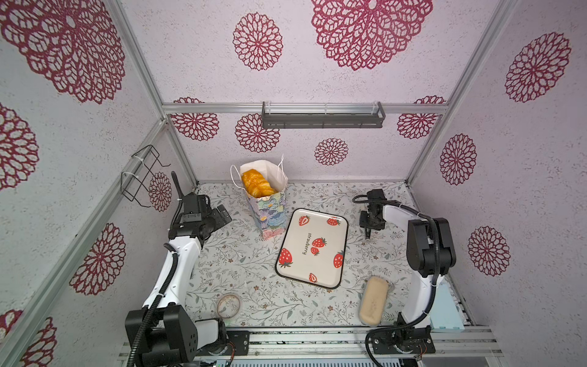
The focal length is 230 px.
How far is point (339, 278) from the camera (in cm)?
89.0
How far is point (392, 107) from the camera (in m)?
0.94
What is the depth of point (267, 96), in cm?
92.5
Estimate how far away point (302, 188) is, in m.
1.22
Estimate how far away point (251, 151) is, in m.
1.14
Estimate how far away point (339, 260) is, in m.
0.94
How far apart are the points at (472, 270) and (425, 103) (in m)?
0.69
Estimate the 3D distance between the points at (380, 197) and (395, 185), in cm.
44.6
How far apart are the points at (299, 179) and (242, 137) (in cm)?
38.5
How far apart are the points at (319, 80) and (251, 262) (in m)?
0.78
